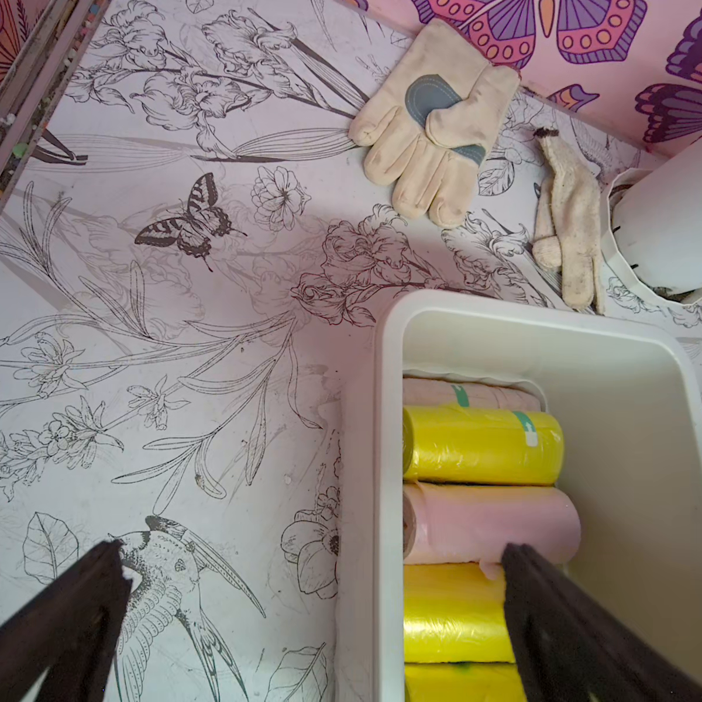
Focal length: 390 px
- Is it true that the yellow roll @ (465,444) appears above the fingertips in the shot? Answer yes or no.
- Yes.
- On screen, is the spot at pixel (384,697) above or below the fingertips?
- Below.
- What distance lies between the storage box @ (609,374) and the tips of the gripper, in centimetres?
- 27.9 centimetres.
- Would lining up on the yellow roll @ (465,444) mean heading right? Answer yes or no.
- Yes.
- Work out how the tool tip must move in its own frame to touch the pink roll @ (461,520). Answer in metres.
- Right by 0.090 metres, down by 0.115 metres and forward by 0.110 metres.
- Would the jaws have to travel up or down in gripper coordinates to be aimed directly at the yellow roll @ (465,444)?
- Down.
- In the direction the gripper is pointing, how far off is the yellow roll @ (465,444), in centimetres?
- 14.4 centimetres.
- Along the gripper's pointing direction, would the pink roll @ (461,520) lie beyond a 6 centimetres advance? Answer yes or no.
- Yes.
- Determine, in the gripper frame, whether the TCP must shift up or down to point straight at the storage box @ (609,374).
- Down.
